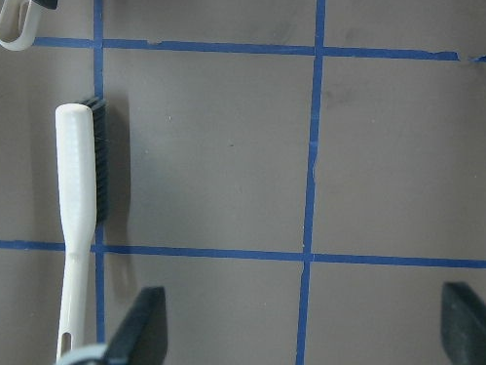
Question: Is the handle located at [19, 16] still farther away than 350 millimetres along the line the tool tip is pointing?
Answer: no

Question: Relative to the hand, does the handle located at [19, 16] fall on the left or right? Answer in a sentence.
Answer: The answer is left.

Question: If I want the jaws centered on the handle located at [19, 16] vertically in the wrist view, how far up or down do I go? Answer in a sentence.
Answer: Shift 135 millimetres up to line up.

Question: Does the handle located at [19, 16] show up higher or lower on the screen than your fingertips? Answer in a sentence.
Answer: The handle located at [19, 16] is higher in the camera image.

